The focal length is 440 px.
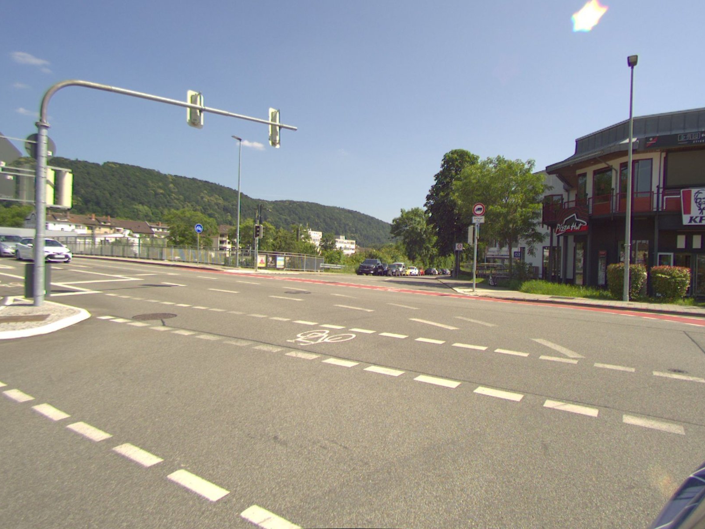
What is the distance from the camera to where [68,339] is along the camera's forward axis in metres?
7.01

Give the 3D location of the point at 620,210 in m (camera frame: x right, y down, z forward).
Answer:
(14.22, -2.77, 23.21)

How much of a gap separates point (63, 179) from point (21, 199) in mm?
1055

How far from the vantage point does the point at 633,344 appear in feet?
24.8

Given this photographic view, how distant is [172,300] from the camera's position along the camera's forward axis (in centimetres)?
1240

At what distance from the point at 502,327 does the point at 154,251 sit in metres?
34.7

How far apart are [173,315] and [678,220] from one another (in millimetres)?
21769

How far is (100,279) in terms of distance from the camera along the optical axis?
17739 mm

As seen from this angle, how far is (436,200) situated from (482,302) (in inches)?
1160

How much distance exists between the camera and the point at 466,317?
10.2 meters

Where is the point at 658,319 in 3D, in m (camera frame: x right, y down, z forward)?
(7.89, 1.37, 11.32)

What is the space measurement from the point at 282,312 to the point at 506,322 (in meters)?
5.06

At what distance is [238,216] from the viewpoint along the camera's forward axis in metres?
32.0

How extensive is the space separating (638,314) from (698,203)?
1066cm

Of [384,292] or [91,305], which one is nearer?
[91,305]

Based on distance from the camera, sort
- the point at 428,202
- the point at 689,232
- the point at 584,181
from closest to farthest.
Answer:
1. the point at 689,232
2. the point at 584,181
3. the point at 428,202

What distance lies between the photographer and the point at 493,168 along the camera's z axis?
27.3m

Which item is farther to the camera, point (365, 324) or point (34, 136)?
point (34, 136)

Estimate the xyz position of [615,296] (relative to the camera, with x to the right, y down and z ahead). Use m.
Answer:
(10.79, 1.25, 17.98)

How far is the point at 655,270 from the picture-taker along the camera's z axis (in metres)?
17.8

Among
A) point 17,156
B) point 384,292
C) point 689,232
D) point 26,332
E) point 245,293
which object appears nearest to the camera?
point 26,332

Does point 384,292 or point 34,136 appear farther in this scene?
point 384,292

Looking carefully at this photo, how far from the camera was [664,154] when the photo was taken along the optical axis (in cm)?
2163
